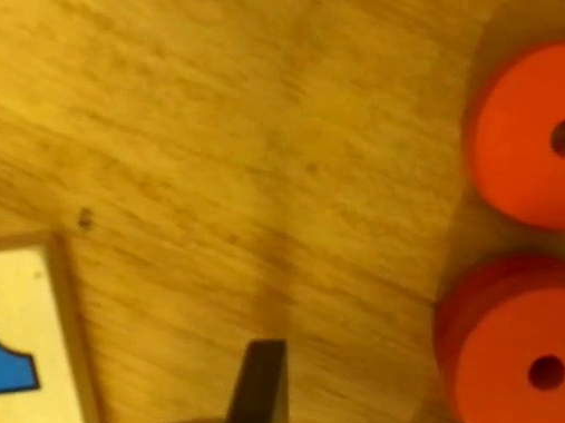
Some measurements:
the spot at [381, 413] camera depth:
175 mm
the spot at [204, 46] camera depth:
156 mm
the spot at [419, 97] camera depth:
158 mm
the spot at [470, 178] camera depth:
162 mm
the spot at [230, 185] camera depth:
162 mm
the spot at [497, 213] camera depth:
164 mm
